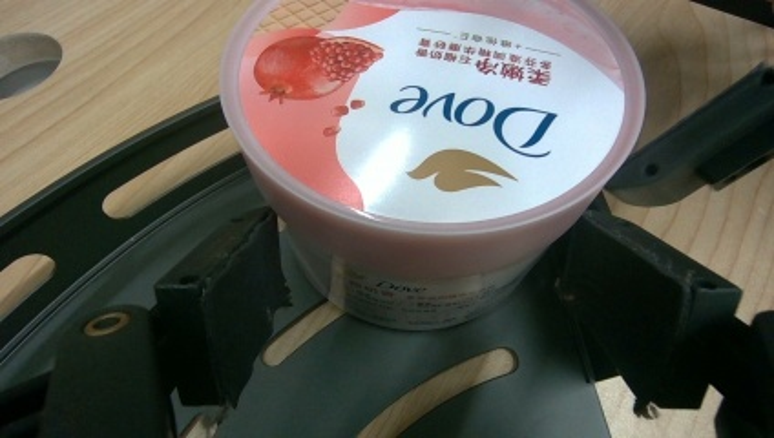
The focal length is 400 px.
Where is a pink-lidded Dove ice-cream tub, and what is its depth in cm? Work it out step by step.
Pixel: (437, 117)
Endpoints: (249, 165), (619, 165)
Size in pixels = 619 - 249 = 370 px
True size ≈ 7.5 cm
Depth = focal length · true size / size in pixels = 400 · 7.5 / 370 = 8.1 cm
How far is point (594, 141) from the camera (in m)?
0.08
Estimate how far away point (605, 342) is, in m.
0.08
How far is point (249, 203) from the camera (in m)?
0.15
